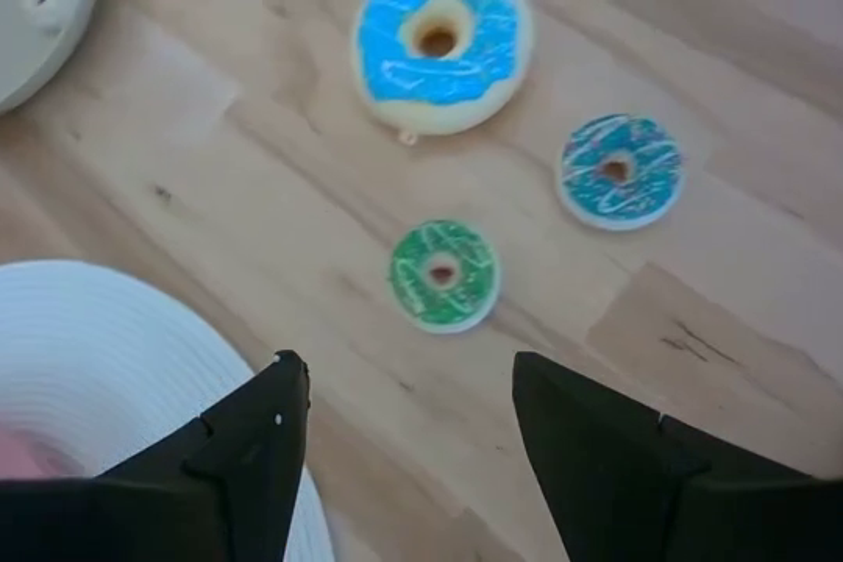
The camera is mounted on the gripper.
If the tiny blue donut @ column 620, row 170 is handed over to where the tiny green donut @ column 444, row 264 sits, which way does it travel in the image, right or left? left
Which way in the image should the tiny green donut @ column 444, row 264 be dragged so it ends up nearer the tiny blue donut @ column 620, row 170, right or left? right
